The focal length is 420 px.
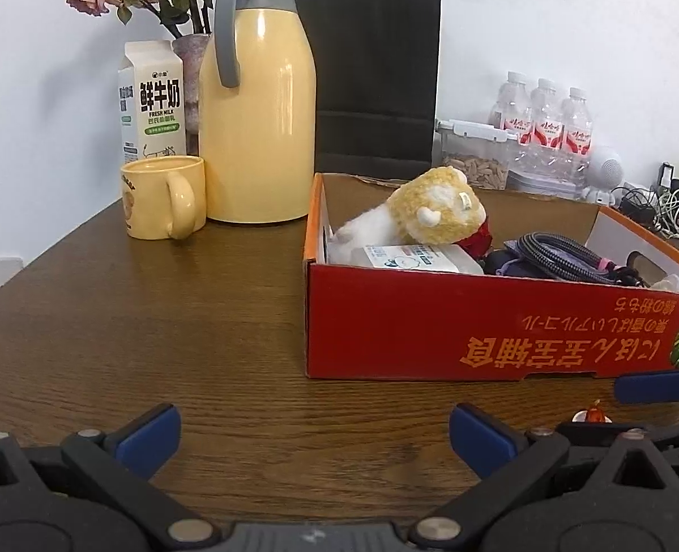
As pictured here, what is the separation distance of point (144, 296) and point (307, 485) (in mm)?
216

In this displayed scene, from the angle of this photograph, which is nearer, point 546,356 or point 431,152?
point 546,356

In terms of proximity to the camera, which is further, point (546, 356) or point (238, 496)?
point (546, 356)

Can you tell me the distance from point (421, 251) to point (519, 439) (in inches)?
8.27

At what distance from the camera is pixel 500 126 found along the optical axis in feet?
2.106

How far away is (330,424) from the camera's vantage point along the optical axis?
0.204 m

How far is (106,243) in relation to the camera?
1.345 feet

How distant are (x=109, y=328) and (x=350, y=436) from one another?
18.8cm

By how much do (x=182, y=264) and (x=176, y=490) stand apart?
247mm

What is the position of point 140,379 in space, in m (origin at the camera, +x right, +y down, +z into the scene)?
(-0.116, 0.059, 0.222)

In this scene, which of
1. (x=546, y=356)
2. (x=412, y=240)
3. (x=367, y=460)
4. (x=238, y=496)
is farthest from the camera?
(x=412, y=240)

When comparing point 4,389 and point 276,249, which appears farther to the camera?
point 276,249

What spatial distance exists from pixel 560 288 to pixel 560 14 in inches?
26.68

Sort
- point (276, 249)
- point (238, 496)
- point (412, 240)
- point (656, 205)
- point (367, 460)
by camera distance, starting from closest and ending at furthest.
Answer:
point (238, 496)
point (367, 460)
point (412, 240)
point (276, 249)
point (656, 205)

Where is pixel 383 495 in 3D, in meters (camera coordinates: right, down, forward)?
(0.020, 0.094, 0.165)

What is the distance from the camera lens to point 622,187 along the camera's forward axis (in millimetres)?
672

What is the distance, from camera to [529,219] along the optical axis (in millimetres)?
428

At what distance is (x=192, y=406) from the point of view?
0.207 m

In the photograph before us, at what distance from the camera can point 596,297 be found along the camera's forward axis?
21.0 centimetres

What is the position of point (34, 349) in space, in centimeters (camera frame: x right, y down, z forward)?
(-21.2, 4.8, 23.6)

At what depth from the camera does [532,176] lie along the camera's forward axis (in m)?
0.599

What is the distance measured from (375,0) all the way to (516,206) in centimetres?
34.6

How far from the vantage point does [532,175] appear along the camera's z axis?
0.610 metres
